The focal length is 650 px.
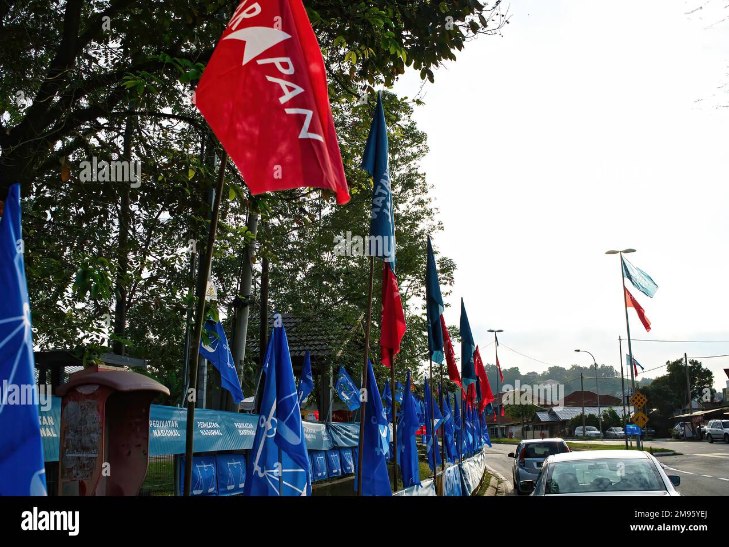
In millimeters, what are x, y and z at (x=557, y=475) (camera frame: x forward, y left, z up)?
(7591, -2236, -2346)

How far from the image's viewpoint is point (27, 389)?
2968 mm

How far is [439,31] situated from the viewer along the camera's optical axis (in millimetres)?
9274

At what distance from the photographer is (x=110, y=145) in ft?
31.7

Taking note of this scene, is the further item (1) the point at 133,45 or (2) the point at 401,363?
(2) the point at 401,363

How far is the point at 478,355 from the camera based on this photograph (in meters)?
28.3

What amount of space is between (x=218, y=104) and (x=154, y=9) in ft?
20.7

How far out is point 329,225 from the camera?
24.0 metres

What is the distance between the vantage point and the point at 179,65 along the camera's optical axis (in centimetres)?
748

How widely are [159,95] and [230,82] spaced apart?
21.9 ft

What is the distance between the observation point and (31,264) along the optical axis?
26.3 feet

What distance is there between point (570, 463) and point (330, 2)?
720 cm

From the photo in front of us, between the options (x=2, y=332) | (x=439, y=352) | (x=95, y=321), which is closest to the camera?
(x=2, y=332)

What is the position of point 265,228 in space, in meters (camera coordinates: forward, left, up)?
(13.80, 2.10, 0.95)

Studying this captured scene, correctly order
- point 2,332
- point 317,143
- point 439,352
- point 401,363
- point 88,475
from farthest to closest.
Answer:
point 401,363 → point 439,352 → point 88,475 → point 317,143 → point 2,332

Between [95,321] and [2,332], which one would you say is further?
[95,321]

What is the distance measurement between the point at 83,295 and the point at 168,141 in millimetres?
4351

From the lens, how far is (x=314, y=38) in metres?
4.52

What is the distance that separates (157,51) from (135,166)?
1.72 metres

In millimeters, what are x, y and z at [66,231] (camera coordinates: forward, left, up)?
(9849, 4497, 633)

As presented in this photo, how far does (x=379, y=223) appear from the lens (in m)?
8.89

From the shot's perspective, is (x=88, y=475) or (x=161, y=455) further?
(x=161, y=455)

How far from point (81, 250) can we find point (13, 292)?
20.9 feet
